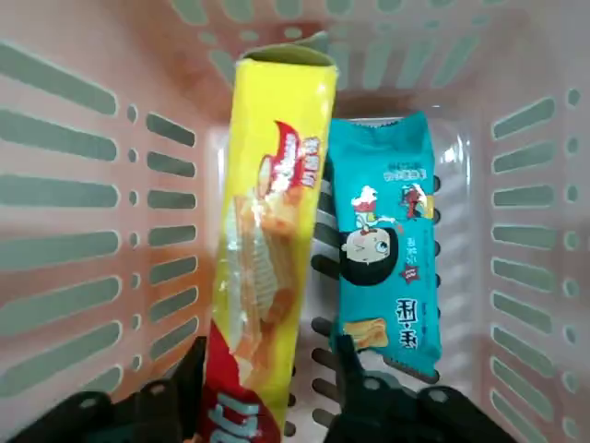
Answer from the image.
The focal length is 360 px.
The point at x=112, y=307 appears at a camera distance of 13.0 cm.
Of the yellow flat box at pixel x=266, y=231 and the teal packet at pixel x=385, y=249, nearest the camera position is the yellow flat box.
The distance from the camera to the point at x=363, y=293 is 16.9 cm.
